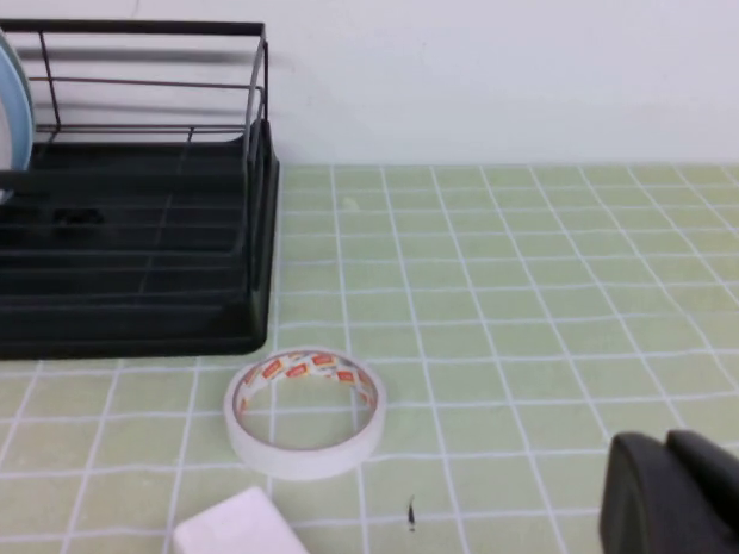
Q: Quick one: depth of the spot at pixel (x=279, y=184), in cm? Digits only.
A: 72.0
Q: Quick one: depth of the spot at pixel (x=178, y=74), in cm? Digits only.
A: 71.4
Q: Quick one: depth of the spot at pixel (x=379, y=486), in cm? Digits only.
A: 41.4
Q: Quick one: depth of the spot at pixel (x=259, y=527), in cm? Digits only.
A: 35.2
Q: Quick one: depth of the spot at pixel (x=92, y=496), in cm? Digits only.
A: 40.1
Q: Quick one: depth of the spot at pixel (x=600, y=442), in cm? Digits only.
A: 45.4
